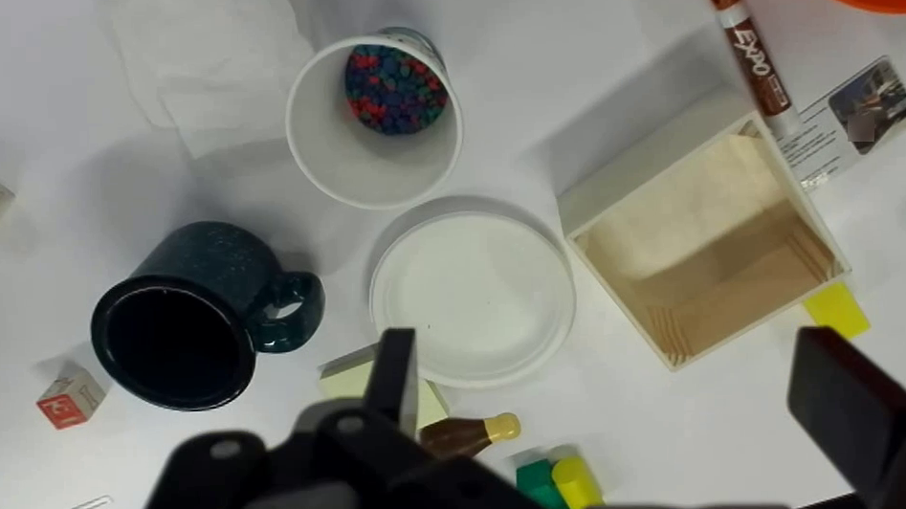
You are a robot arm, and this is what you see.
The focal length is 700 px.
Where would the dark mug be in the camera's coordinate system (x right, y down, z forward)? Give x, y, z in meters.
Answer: [-0.203, 0.046, 0.488]
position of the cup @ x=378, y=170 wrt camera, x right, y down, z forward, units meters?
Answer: [-0.058, -0.053, 0.422]
